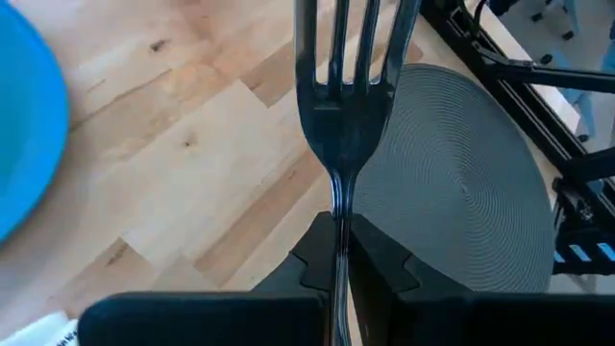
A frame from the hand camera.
Measured from the fingertips, the silver fork located at (341, 96) is 4.5 centimetres away.
